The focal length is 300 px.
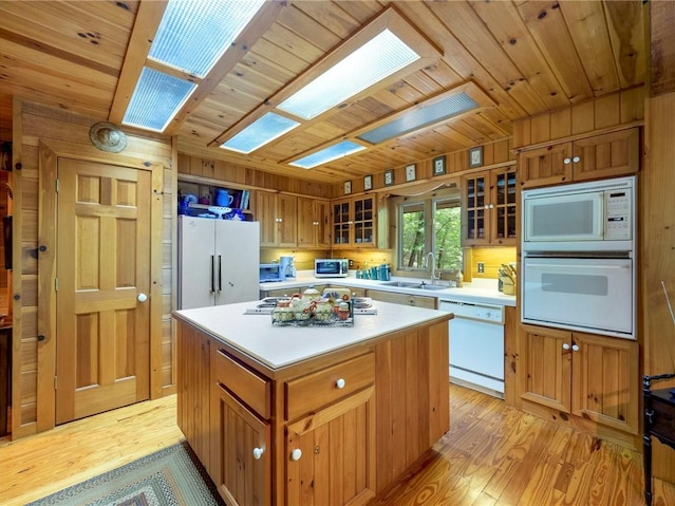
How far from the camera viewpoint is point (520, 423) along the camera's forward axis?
91.3 inches

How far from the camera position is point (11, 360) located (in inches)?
85.5

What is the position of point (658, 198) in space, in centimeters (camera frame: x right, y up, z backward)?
(191, 33, -178)

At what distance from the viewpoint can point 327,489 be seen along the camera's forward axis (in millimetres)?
1280

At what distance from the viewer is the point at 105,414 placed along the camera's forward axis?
247 cm

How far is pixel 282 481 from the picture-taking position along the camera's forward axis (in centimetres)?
113

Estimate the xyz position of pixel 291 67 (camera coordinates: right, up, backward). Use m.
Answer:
(-0.27, 1.10, -1.76)

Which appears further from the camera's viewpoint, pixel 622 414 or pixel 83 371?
pixel 83 371

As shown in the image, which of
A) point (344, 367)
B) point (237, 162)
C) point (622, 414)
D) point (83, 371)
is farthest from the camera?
point (237, 162)

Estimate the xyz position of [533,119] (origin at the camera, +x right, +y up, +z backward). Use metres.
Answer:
(1.58, 1.07, -2.40)

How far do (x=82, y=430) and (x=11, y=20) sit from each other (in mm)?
2618

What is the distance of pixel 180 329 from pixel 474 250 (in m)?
2.99

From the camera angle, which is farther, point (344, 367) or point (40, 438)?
point (40, 438)

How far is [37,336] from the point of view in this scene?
2225 mm

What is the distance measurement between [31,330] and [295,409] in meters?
2.35

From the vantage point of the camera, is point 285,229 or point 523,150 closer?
point 523,150

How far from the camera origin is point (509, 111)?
2.34 metres

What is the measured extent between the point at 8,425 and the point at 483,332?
150 inches

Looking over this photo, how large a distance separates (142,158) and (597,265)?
3.73 m

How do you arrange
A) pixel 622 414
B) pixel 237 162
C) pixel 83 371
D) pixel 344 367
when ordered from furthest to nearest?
pixel 237 162
pixel 83 371
pixel 622 414
pixel 344 367

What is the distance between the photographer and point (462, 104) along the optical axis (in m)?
2.26

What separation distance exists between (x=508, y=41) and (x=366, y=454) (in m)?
2.23

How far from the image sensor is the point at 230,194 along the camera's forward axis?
3.88 metres
